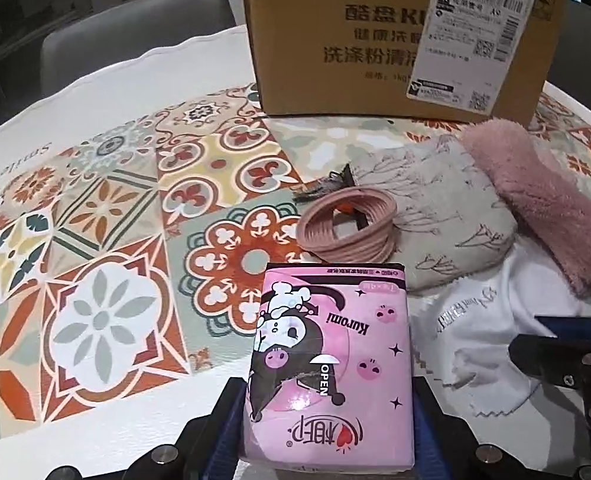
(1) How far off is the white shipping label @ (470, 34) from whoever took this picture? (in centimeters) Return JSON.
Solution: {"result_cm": 20.8}
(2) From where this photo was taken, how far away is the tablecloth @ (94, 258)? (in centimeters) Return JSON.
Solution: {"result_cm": 20.0}
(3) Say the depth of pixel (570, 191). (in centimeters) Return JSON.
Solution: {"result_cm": 13.9}
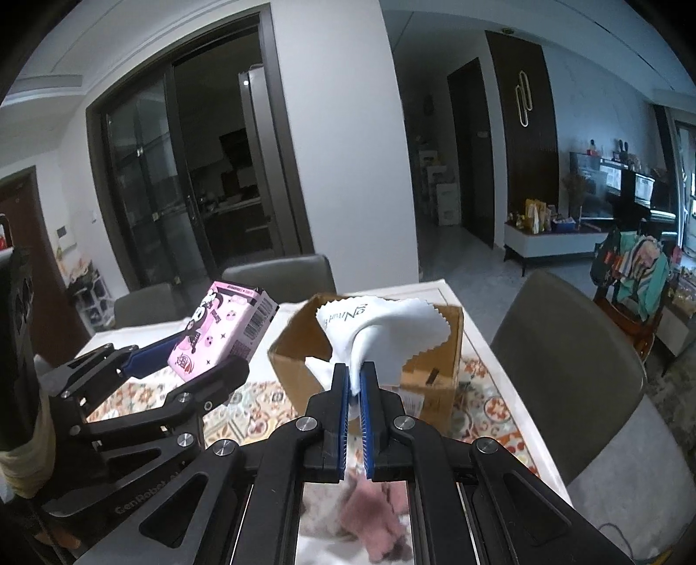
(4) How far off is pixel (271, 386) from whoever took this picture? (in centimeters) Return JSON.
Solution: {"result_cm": 46.1}
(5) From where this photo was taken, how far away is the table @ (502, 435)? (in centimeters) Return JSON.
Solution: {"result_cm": 29.0}
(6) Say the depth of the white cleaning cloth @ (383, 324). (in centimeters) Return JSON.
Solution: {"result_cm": 12.4}
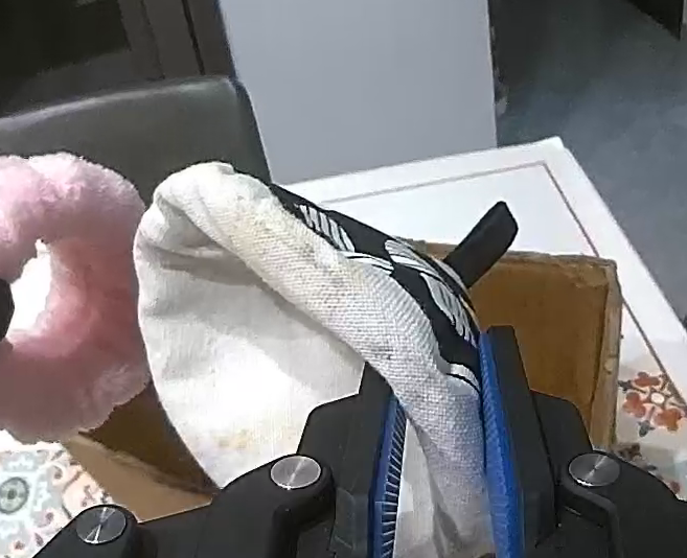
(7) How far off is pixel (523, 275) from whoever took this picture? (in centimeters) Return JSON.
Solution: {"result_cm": 28.3}
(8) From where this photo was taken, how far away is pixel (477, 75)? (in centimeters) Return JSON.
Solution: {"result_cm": 140.7}
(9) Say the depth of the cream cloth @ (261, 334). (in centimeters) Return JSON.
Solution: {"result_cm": 14.5}
